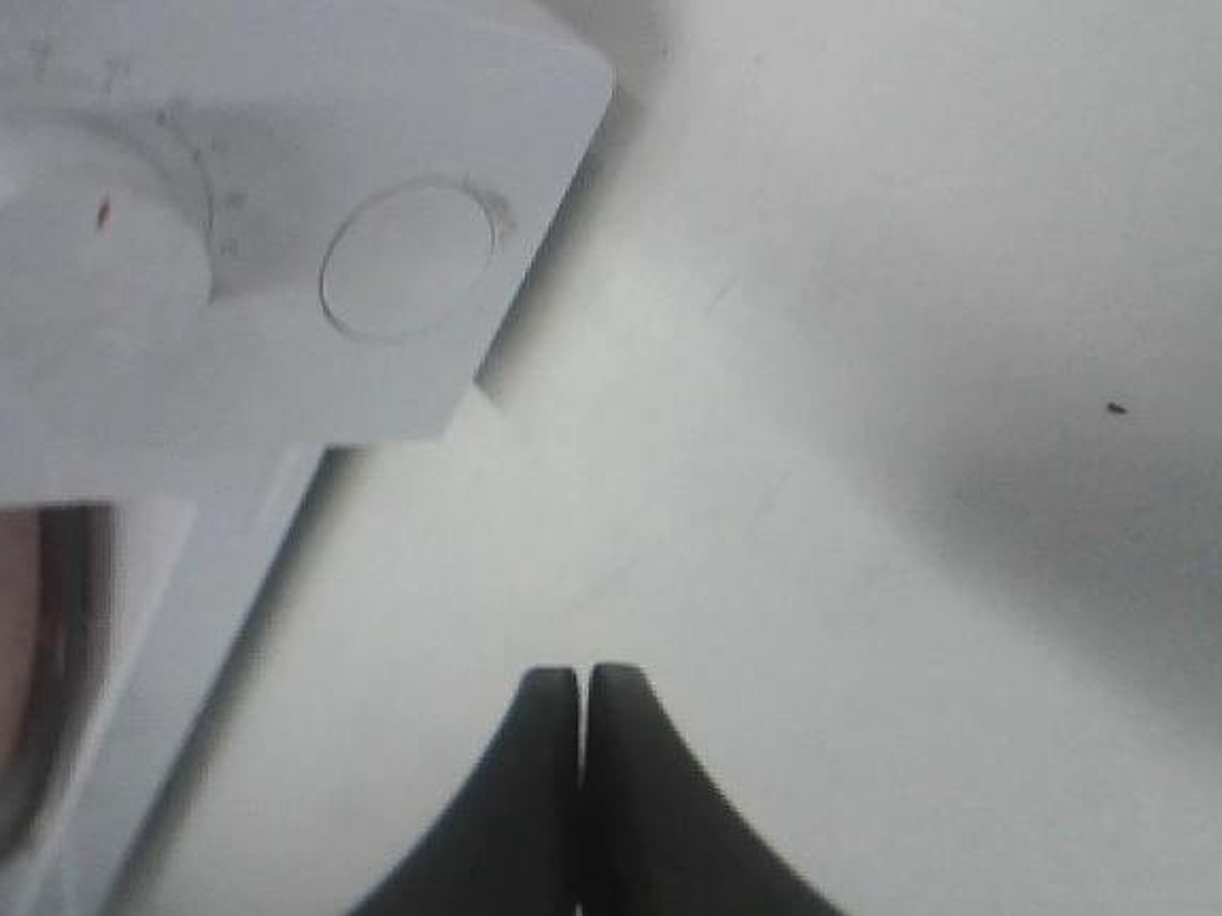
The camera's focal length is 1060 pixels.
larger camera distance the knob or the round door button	the round door button
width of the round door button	0.03 meters
